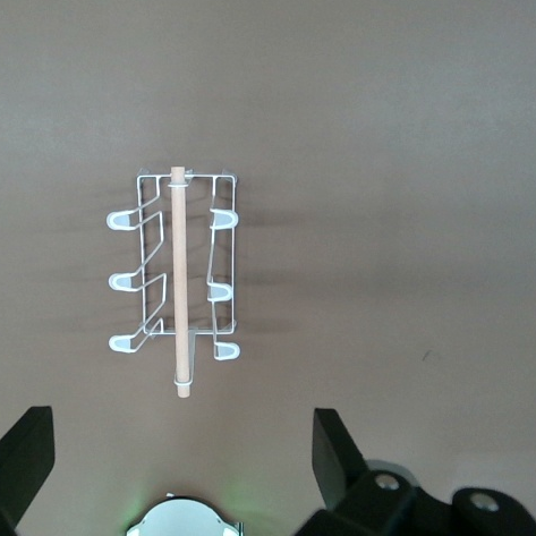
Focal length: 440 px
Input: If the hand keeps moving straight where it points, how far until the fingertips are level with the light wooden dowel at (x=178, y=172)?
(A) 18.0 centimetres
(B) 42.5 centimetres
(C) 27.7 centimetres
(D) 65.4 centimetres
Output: (C) 27.7 centimetres
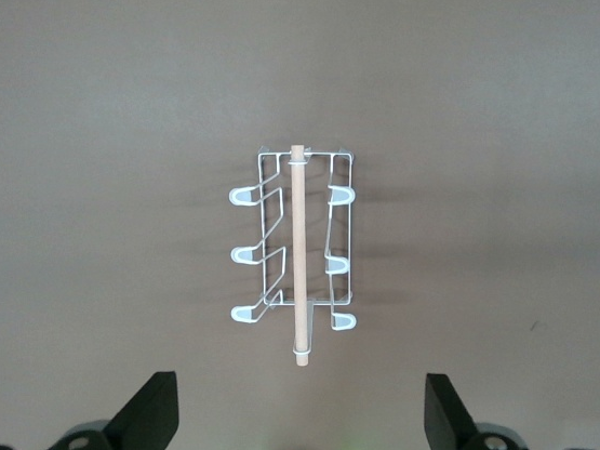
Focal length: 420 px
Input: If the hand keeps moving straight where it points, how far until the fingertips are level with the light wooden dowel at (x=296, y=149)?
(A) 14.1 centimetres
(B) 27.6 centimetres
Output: (B) 27.6 centimetres
